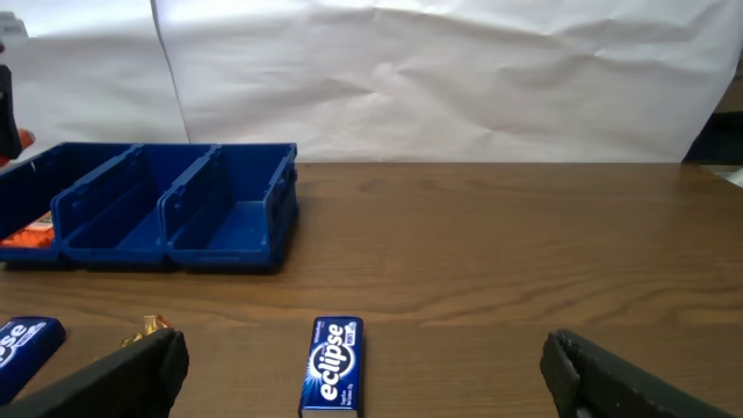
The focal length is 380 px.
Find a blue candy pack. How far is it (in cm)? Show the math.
Position in the image: (331, 390)
Endpoints: (307, 366), (361, 368)
Span in the image = √((361 - 307)² + (368 - 366)²) = 54 px
True span ≈ 3.7 cm
Distance from the camera = focal length · true span / span in the image = 380 · 3.7 / 54 = 26.0 cm
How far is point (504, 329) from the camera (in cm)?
31.8
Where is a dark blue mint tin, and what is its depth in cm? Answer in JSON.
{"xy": [31, 334], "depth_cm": 28.3}
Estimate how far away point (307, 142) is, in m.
0.599
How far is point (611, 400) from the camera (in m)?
0.074
